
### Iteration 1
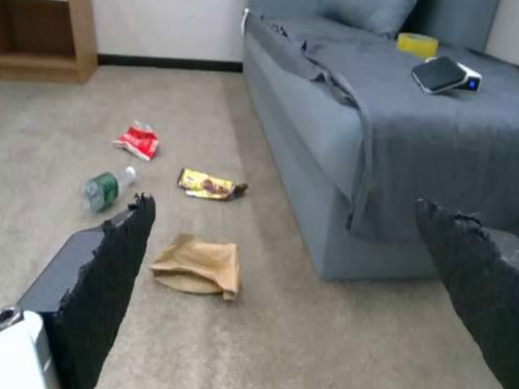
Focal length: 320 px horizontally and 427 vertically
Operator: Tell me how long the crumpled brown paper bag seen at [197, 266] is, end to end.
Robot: 177 mm
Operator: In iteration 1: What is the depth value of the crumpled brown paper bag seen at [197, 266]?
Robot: 648 mm

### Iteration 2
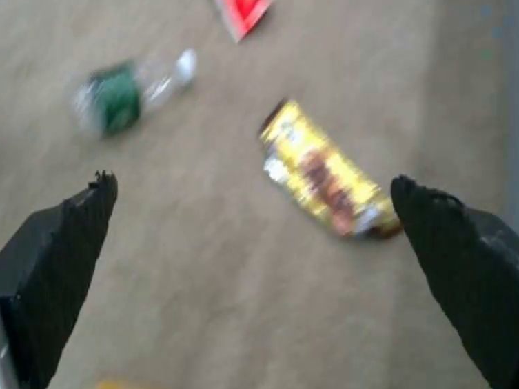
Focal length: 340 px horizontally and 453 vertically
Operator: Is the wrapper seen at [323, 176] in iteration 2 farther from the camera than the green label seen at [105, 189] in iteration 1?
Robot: No

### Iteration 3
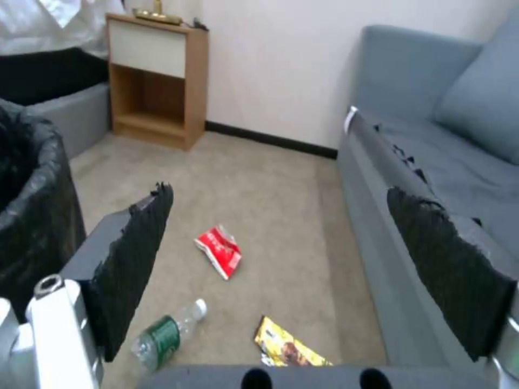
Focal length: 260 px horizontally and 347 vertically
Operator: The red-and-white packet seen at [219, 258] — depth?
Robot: 772 mm

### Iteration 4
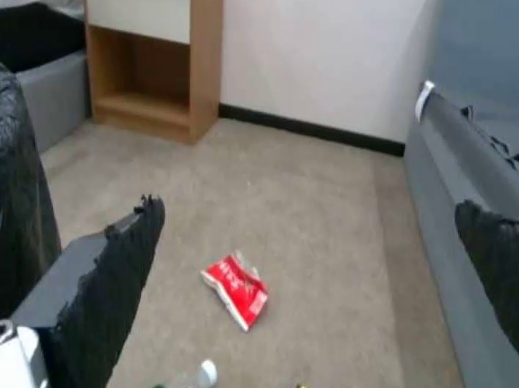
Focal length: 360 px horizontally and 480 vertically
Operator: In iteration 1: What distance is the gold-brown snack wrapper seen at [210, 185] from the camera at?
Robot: 931 mm
